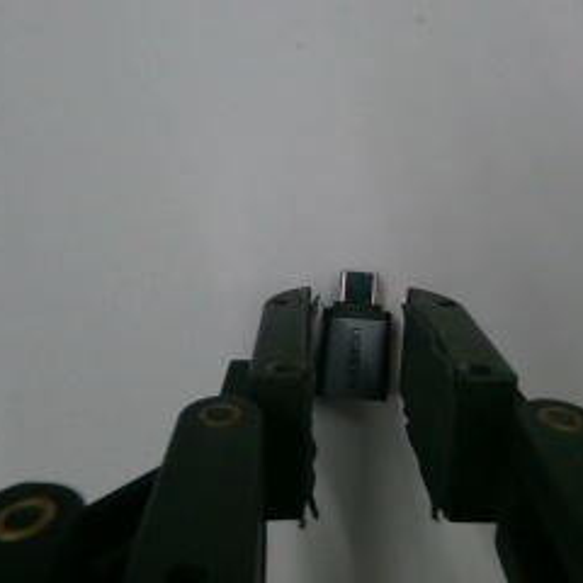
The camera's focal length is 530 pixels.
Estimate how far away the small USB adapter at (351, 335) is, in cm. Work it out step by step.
Real size ≈ 1.1 cm
Opposite edges: (322, 334), (388, 337)
Size in the image = √((388 - 322)² + (337 - 334)²) = 66 px
Depth = focal length × real size / size in the image = 530 × 1.1 / 66 = 8.8 cm
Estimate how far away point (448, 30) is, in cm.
12.6
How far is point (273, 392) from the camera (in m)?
0.07
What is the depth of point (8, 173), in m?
0.12
